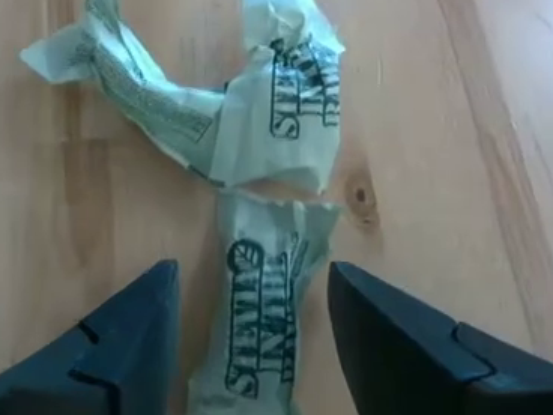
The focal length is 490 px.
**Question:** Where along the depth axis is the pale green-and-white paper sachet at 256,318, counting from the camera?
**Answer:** 10.1 cm.

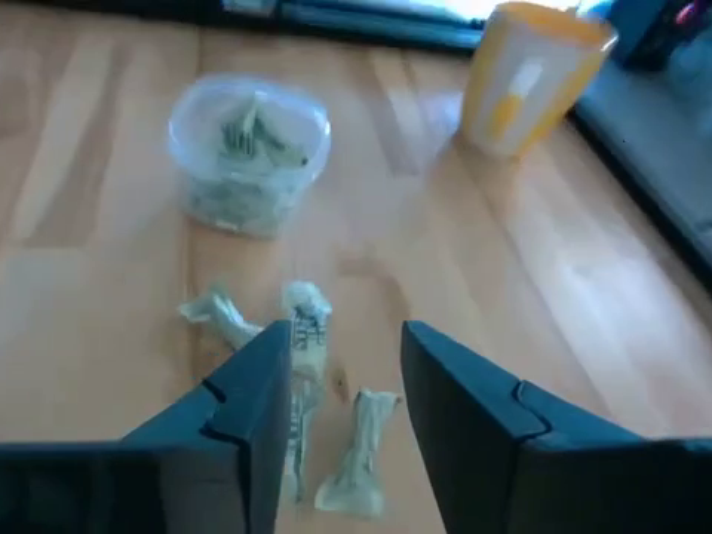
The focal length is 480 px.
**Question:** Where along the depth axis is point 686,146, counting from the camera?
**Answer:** 240.8 cm.

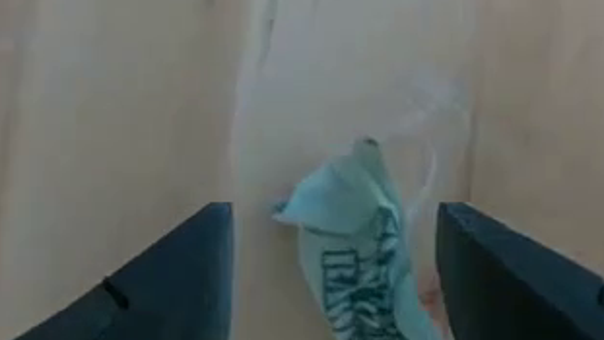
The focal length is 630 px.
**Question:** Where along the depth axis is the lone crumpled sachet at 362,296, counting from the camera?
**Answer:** 11.2 cm.

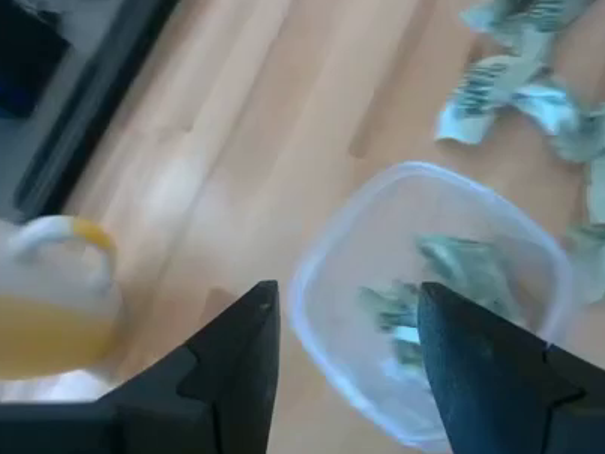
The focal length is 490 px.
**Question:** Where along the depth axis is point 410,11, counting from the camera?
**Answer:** 28.0 cm.

